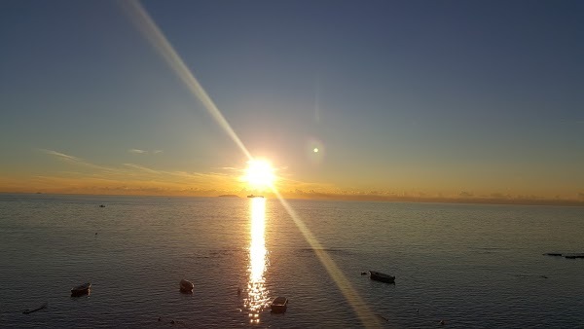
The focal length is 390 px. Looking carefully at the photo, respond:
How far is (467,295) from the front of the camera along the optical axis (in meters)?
70.7

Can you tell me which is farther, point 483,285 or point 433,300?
point 483,285

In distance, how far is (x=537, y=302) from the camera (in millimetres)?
66938

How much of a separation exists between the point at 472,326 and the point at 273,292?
32.7 meters

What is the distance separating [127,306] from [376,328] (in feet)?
121

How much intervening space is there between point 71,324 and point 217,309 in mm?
19350

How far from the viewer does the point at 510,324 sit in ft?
181

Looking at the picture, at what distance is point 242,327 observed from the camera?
51.1 metres

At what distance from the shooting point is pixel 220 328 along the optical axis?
50500 millimetres

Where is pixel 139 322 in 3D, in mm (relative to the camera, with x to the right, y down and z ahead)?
(-20262, 21039, 51562)

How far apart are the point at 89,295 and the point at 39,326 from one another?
564 inches

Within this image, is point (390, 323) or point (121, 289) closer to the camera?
point (390, 323)

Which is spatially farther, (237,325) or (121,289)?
(121,289)

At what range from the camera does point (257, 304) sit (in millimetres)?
62312

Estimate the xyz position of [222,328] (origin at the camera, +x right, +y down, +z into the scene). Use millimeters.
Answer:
(-9072, 21379, 50531)

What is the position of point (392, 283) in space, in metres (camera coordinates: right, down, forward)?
(20.40, 24.15, 78.50)

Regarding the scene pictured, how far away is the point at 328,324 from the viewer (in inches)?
2093

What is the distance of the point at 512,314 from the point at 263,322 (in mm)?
38416

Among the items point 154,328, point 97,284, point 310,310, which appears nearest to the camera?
point 154,328

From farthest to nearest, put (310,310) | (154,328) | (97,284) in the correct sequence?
(97,284)
(310,310)
(154,328)

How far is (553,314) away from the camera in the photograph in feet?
197

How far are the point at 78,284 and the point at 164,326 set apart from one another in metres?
29.3

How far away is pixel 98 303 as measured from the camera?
195 ft
